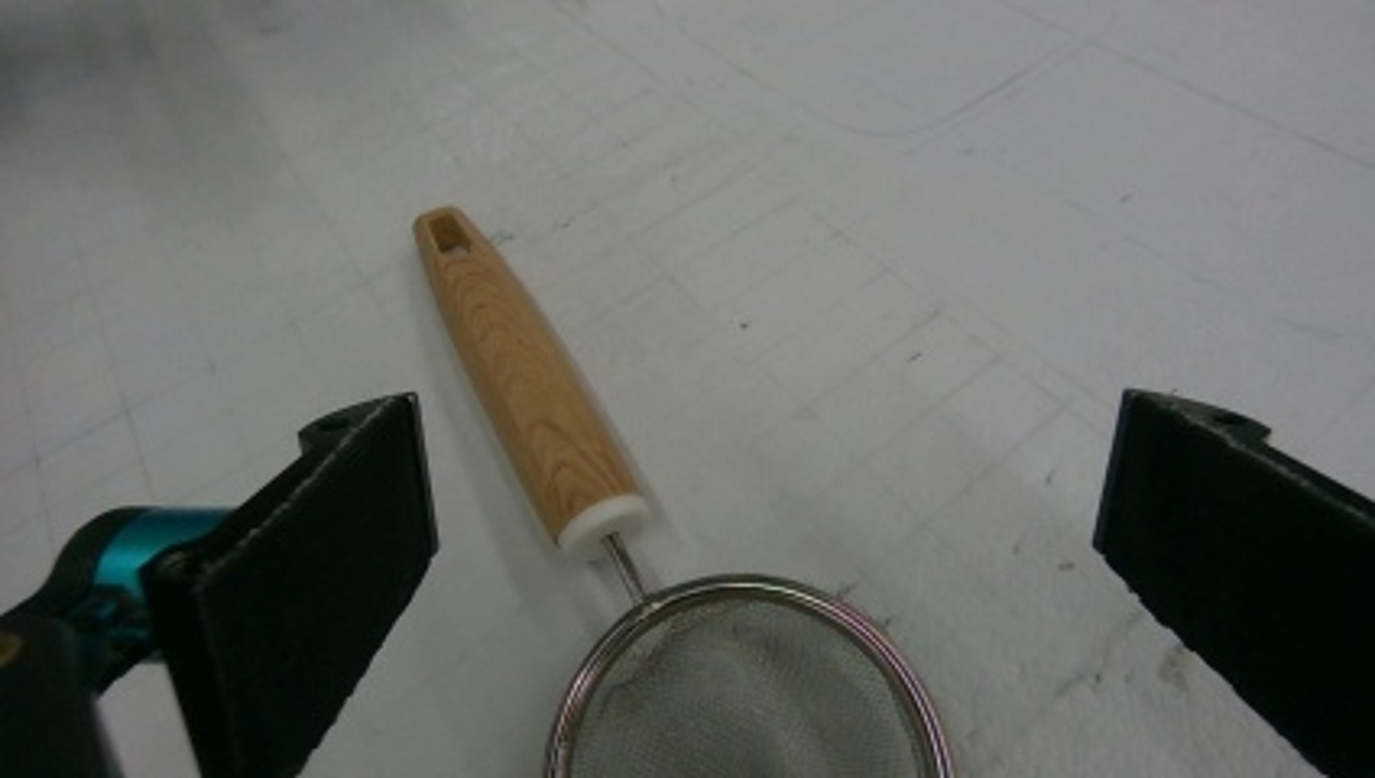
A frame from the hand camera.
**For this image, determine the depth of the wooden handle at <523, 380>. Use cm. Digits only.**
15.9

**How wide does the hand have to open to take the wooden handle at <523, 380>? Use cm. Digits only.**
2.3

